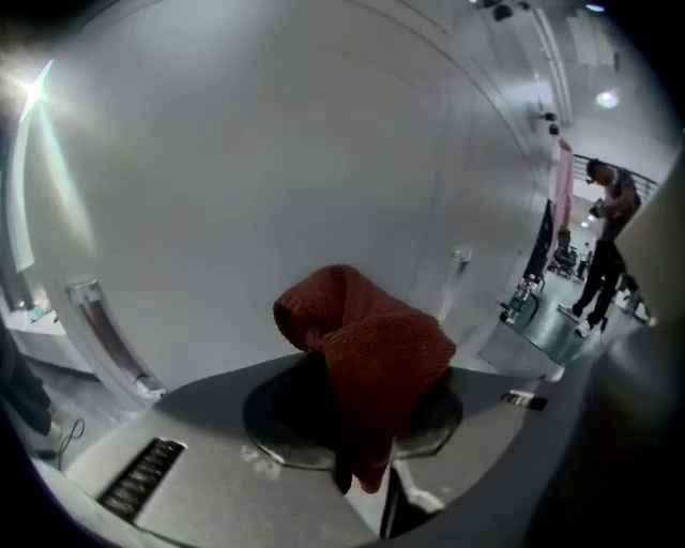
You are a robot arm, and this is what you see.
What's the distance from my viewpoint to the surface at (x=335, y=385)? No need to be exact. approximately 8 centimetres
